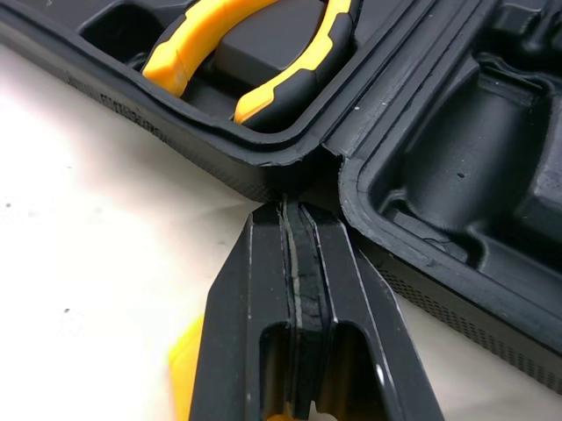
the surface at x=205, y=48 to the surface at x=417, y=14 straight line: 2.8in.
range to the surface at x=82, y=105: 5.4in.
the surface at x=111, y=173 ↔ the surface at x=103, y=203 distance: 0.5in.
